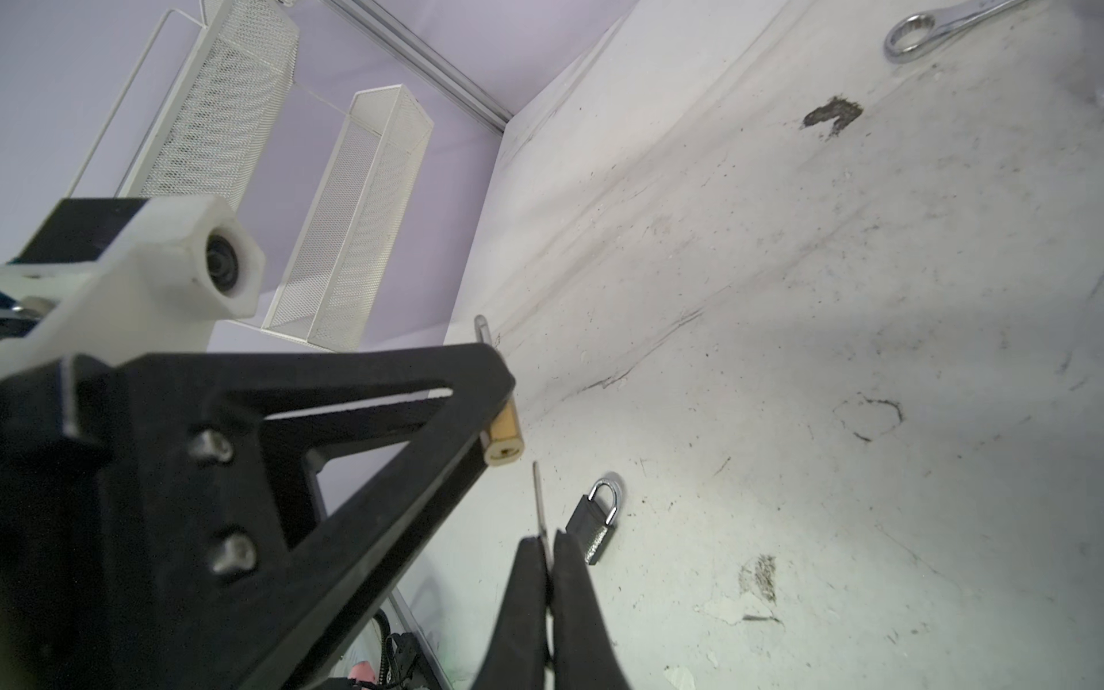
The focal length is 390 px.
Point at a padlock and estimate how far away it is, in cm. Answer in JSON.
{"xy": [592, 523], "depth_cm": 26.4}
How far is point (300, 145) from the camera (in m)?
0.545
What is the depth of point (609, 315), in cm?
33.3
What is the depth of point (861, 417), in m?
0.177
